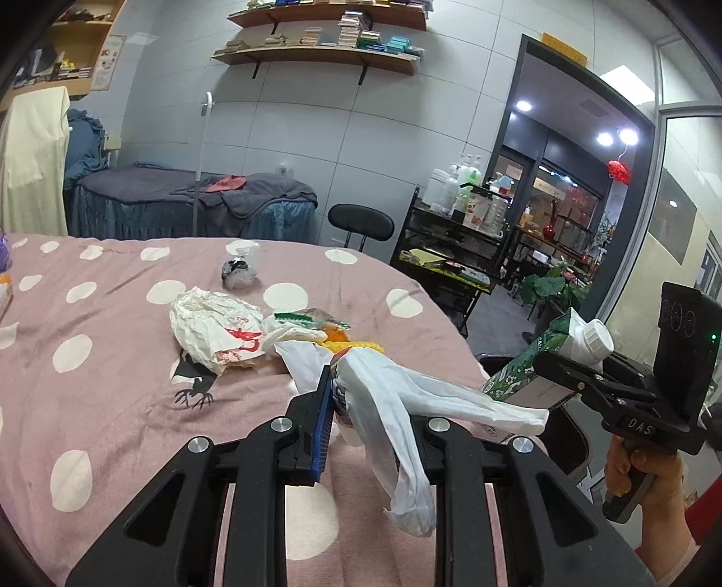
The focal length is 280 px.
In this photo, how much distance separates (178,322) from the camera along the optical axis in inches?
10.27

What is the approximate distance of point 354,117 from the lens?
1.190 meters

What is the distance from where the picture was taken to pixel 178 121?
53.57 inches

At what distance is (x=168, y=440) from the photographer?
169 millimetres

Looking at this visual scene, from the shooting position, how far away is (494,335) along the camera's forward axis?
2405mm

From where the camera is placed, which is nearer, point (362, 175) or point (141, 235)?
point (141, 235)

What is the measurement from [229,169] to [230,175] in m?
0.768

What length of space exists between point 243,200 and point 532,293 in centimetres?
213.8

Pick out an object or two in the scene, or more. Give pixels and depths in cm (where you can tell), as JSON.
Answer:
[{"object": "small clear wrapper", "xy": [239, 273]}, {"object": "crumpled white paper bag", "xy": [212, 330], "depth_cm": 26.4}, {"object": "white plastic bag", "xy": [397, 398]}]

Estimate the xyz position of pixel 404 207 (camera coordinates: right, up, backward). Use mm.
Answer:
(210, 483, -1336)

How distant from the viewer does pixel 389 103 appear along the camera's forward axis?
112.1 centimetres

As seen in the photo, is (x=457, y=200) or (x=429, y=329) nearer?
(x=429, y=329)

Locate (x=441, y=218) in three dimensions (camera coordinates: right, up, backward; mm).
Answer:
(264, 283, -872)

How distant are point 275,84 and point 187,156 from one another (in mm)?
824

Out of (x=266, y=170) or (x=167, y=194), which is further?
(x=266, y=170)

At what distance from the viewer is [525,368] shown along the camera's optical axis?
172 mm

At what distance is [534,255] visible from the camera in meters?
3.284

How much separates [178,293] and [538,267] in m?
4.094
